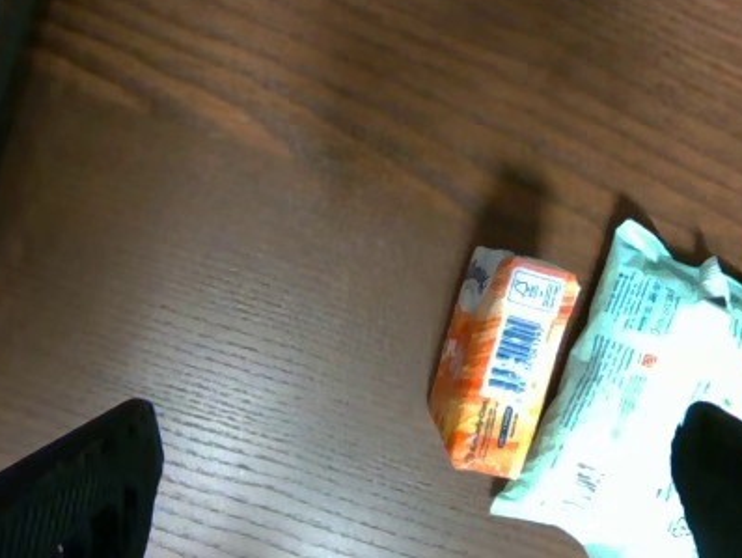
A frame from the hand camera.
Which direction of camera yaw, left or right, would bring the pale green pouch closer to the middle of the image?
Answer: right
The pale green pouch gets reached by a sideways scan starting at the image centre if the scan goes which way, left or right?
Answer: right
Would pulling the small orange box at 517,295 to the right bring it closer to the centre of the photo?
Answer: no
